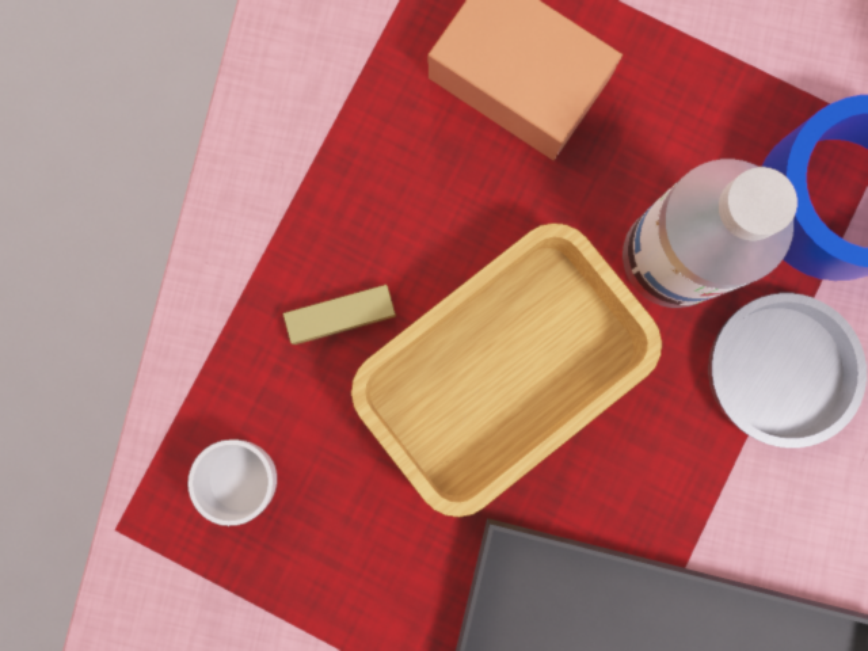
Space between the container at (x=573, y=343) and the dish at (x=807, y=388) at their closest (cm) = 3.6
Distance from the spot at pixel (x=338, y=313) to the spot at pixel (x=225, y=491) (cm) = 12.1
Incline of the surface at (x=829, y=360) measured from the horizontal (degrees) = 0
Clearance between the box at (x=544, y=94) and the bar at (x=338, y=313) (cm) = 12.0
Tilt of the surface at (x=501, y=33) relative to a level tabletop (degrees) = 0
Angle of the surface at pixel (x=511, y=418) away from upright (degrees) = 90
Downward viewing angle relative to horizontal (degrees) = 85
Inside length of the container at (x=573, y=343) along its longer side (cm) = 14.3
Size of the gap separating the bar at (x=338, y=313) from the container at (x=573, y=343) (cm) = 1.4
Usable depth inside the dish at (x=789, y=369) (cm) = 1.4
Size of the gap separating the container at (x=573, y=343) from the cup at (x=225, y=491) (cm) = 5.6
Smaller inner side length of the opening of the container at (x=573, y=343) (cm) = 8.6
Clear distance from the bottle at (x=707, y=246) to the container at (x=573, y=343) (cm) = 1.4
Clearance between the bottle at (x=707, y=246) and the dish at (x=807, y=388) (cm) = 1.5
